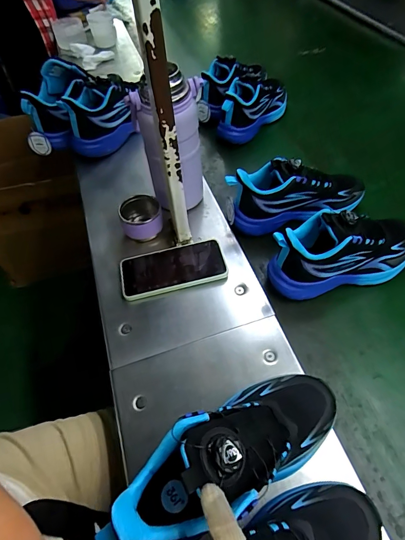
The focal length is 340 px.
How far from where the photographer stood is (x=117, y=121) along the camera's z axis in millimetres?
708

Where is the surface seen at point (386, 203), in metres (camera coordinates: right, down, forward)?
(0.353, -0.127, 0.644)

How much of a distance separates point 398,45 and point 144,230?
127.5cm

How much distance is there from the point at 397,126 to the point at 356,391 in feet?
2.196

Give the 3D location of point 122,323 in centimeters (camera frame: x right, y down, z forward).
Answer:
(-11.6, 7.7, 50.0)

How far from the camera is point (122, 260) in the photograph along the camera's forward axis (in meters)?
0.549

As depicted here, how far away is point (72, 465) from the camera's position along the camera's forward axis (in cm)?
42.0

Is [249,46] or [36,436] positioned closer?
[36,436]

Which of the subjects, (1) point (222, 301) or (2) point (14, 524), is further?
(1) point (222, 301)

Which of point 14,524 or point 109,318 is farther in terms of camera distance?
point 109,318

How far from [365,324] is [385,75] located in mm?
1138

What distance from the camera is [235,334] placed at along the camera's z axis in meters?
0.478

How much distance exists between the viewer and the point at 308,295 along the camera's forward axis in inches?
20.16

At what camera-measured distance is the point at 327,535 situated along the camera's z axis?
30.1 cm

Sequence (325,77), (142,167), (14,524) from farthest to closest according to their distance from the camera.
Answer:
(325,77) > (142,167) > (14,524)

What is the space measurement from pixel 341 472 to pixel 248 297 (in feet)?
0.785

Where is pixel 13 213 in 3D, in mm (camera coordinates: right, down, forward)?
(-577, -173, 1051)

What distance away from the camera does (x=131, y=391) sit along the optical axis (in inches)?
17.36

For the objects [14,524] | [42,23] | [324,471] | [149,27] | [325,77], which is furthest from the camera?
[325,77]

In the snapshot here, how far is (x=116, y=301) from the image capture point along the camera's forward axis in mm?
519

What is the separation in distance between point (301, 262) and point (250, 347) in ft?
0.446

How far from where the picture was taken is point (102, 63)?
102.5 cm

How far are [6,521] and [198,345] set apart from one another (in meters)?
0.284
